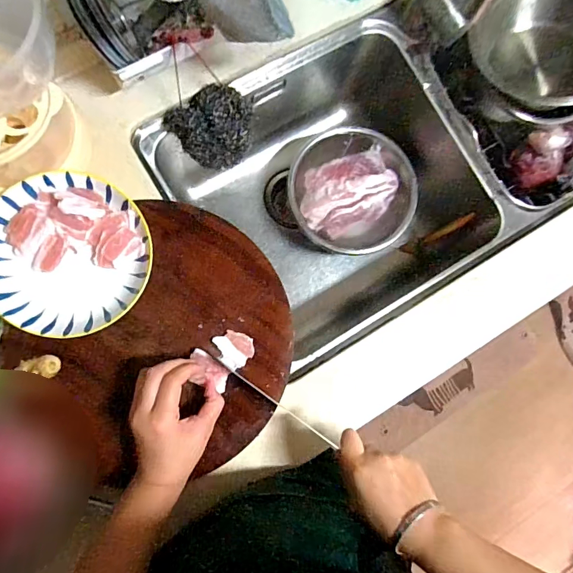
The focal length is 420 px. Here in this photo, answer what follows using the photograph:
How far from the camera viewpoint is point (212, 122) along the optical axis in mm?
545

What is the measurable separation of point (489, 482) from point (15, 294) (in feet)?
4.808

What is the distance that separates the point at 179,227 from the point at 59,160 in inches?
5.82

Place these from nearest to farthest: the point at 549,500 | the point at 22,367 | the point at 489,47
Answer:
the point at 22,367, the point at 489,47, the point at 549,500

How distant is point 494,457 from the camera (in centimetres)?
135.2

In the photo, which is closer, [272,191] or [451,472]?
[272,191]

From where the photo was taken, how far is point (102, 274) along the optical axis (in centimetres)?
46.0

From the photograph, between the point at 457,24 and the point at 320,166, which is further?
the point at 320,166

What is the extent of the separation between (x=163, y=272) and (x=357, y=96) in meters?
0.482

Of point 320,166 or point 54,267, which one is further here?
point 320,166

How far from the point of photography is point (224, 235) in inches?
19.50

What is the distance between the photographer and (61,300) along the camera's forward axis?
45.5 centimetres

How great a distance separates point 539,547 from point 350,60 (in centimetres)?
157.0

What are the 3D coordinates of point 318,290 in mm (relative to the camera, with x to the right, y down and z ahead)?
(54, 8, 736)

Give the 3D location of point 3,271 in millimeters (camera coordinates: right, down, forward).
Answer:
(-300, -15, 438)

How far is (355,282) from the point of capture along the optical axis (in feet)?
2.492

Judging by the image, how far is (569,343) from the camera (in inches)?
54.82

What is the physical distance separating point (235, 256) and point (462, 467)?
126.4 cm

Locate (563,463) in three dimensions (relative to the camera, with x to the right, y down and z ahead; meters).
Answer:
(0.882, 0.568, 1.318)

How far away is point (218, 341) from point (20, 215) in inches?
9.82

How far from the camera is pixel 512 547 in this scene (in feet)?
4.593

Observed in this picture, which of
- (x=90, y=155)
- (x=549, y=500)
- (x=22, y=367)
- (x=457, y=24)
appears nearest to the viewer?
(x=22, y=367)

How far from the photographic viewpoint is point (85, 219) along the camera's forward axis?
0.447m
